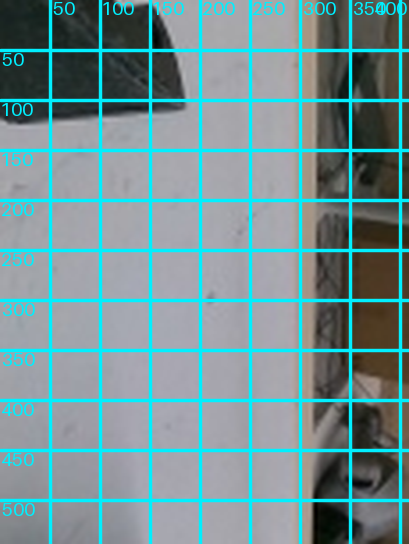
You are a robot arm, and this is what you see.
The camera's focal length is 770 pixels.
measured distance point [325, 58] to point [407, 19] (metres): 0.51
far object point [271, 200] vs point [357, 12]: point [357, 12]
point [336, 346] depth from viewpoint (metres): 2.62
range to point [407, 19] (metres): 2.49
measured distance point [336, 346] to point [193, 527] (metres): 2.30
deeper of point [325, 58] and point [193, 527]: point [325, 58]
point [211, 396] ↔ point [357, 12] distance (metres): 2.14
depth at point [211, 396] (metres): 0.36
